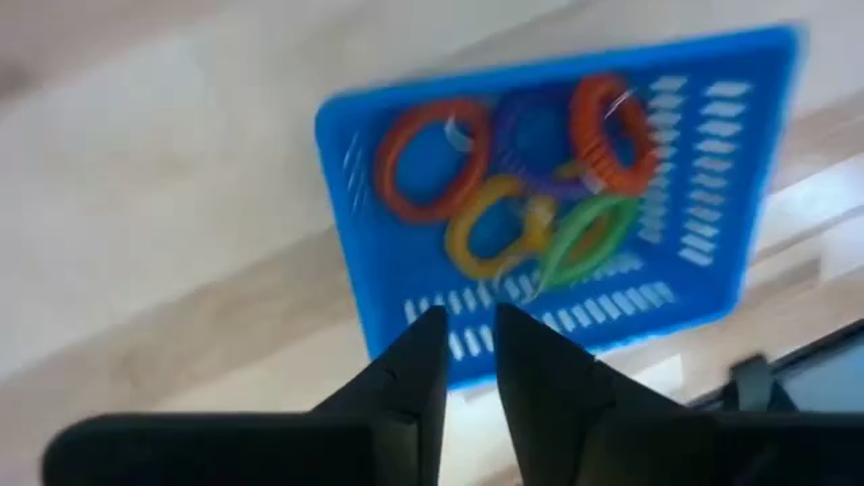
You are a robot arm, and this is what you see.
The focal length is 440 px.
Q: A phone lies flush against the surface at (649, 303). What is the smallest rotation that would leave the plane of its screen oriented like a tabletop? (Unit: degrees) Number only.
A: 75
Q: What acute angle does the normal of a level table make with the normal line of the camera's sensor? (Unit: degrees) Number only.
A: 29
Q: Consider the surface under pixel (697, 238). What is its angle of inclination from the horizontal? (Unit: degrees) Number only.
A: 77
